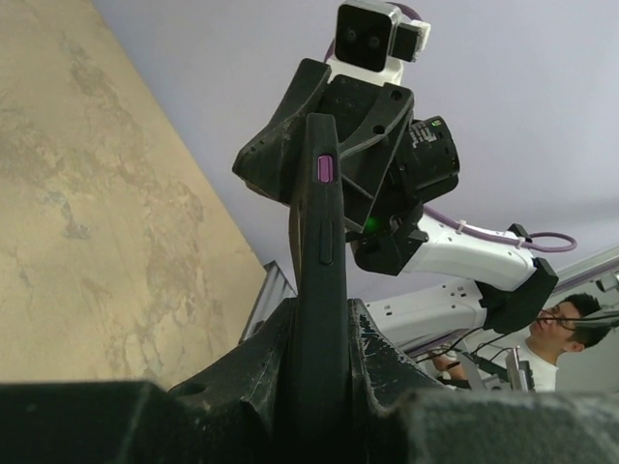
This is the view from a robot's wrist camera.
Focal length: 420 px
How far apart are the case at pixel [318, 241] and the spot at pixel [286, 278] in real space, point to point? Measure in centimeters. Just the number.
75.2
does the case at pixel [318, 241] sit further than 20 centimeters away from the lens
no
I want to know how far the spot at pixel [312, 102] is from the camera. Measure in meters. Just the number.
0.276
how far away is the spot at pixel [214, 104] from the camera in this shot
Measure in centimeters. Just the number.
75.9
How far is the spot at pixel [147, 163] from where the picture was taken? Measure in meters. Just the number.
0.618
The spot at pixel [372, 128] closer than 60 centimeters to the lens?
yes
